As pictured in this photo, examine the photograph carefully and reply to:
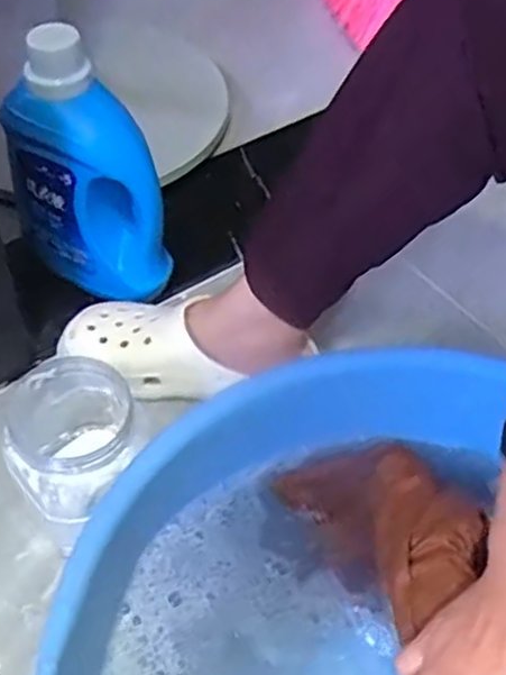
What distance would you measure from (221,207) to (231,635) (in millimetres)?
548

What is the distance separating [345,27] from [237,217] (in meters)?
0.391

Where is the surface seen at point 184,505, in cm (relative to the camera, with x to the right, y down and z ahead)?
(-5.1, 12.4, 54.8)

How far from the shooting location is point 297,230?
23.34 inches

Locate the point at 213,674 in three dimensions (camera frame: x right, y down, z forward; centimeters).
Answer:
(-2.6, 22.3, 49.0)

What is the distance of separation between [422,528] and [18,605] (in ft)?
1.058

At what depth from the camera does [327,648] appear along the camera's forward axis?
19.94 inches

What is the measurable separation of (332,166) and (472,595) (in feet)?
0.997

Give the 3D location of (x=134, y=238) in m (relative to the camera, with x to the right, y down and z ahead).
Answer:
(-0.117, -0.097, 0.726)

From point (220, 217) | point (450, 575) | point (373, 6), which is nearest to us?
point (450, 575)

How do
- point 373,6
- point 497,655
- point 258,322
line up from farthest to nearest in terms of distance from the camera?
point 373,6 → point 258,322 → point 497,655

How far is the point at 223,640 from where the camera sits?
502mm

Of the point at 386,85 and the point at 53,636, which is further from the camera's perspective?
the point at 386,85

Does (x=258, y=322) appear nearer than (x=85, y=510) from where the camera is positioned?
No

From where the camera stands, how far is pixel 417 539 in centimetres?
52.2

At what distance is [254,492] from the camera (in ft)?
1.909

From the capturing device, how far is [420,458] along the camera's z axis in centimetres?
60.3

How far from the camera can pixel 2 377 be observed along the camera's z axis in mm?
705

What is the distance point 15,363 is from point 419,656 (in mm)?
444

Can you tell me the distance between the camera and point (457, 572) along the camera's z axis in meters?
0.503

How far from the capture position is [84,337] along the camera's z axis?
693mm

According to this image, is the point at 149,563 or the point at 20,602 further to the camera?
the point at 20,602

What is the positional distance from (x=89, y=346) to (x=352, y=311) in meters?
0.289
